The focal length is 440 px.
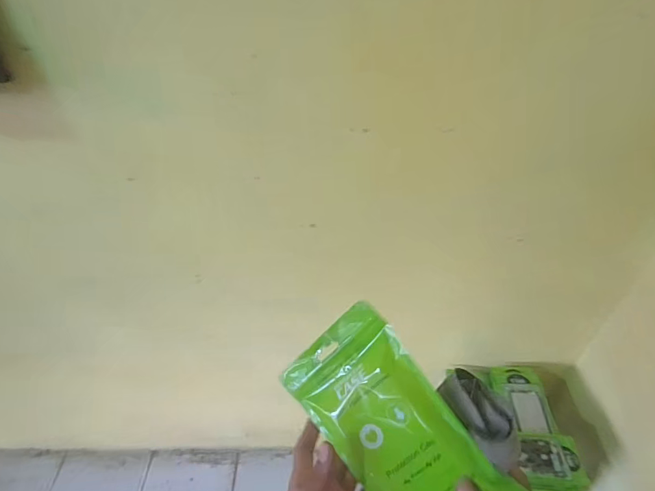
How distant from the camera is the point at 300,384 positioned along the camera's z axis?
38.2 centimetres

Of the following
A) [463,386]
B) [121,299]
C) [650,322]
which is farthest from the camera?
[121,299]

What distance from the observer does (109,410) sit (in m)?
1.546

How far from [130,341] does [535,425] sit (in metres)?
1.313

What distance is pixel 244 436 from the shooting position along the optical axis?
4.937 ft

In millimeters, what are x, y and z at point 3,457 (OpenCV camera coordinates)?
(-1123, 736, 1469)

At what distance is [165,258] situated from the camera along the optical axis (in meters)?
1.486

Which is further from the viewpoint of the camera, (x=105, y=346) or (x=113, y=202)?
(x=105, y=346)

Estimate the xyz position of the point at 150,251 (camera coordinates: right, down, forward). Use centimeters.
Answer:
(-59.3, 2.3, 147.1)

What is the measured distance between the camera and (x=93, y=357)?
1544mm

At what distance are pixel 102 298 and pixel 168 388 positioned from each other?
0.393 metres

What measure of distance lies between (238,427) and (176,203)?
0.801 meters

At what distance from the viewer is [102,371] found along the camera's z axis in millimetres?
1550

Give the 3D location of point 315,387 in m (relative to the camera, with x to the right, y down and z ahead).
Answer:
(-0.011, 0.126, 0.380)

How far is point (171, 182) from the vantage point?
1419 millimetres

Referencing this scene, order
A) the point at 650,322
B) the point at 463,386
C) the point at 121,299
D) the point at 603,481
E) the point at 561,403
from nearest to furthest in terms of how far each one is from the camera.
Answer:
the point at 463,386 < the point at 650,322 < the point at 603,481 < the point at 561,403 < the point at 121,299

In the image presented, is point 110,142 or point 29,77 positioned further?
point 110,142

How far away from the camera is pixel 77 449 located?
152.4cm

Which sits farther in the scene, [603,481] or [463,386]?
[603,481]

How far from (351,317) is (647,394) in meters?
0.950

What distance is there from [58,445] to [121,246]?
76.7 centimetres

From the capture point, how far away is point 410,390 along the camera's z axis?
348 mm

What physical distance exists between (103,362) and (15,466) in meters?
0.441
